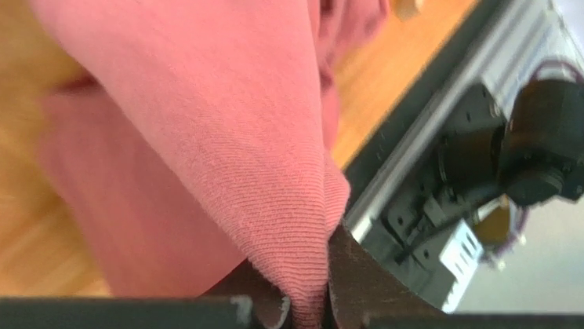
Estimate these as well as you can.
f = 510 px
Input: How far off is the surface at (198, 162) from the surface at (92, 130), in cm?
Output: 20 centimetres
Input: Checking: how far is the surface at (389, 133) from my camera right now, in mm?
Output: 450 millimetres
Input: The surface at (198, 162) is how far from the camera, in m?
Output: 0.10 metres
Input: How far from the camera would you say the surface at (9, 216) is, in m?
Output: 0.28 metres
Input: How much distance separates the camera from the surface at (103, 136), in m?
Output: 0.28 metres
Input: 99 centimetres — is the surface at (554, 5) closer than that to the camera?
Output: yes
